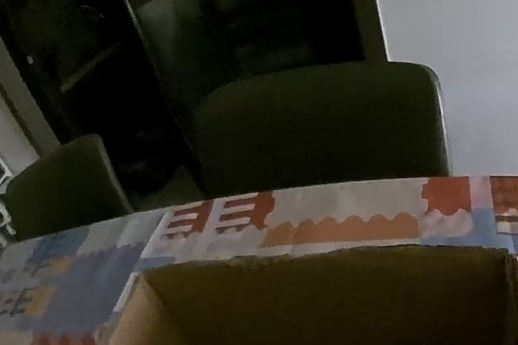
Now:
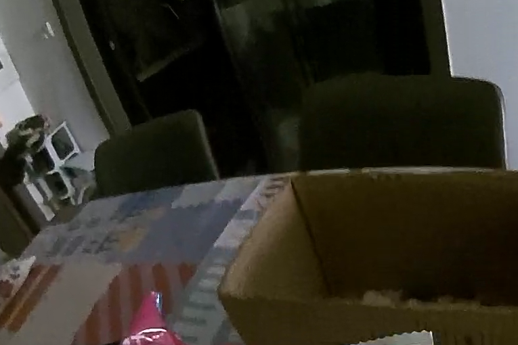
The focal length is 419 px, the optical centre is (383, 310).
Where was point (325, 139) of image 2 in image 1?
[232, 154]
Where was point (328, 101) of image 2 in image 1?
[231, 109]
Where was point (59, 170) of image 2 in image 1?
out of view
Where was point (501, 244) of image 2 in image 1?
[435, 334]
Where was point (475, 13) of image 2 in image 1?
out of view
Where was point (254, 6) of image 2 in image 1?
out of view
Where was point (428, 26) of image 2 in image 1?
out of view
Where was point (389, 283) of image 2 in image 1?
out of view
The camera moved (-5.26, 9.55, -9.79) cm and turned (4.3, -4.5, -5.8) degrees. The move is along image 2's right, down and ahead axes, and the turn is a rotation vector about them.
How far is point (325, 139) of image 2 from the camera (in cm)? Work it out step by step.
In image 1: (232, 154)
Lens distortion: too large to triangulate
Estimated depth ~ 69.1 cm
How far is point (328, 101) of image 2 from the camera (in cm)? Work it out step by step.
In image 1: (231, 109)
Lens distortion: too large to triangulate
Estimated depth ~ 66.5 cm
